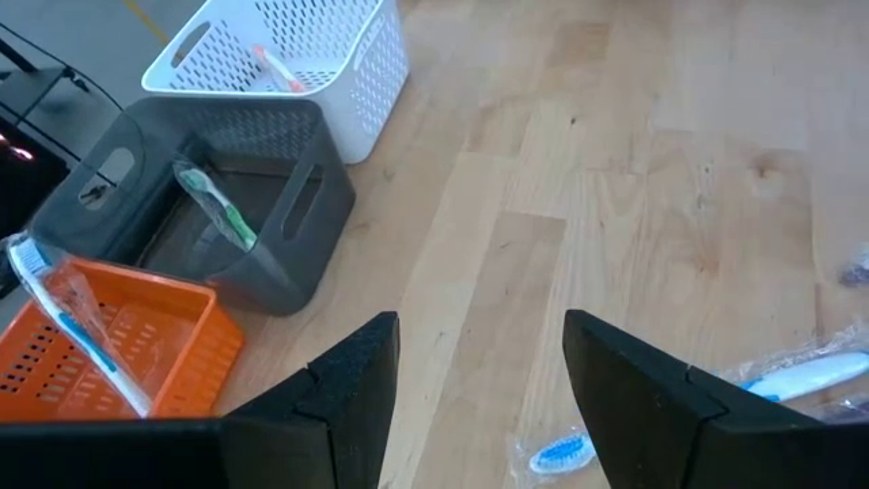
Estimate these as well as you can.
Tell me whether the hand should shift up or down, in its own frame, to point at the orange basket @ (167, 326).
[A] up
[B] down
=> B
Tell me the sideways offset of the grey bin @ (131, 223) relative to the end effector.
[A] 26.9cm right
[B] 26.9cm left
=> B
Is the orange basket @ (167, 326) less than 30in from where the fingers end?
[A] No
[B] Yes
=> B
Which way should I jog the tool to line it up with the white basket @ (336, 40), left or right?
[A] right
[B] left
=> B
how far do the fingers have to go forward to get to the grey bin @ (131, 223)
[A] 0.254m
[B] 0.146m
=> A
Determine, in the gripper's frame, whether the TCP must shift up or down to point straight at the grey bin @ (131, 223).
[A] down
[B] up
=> A
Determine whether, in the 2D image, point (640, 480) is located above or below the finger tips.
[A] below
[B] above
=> A
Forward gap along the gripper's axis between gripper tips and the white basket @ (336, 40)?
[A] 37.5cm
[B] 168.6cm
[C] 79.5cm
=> A
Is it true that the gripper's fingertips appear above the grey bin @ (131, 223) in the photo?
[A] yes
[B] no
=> B
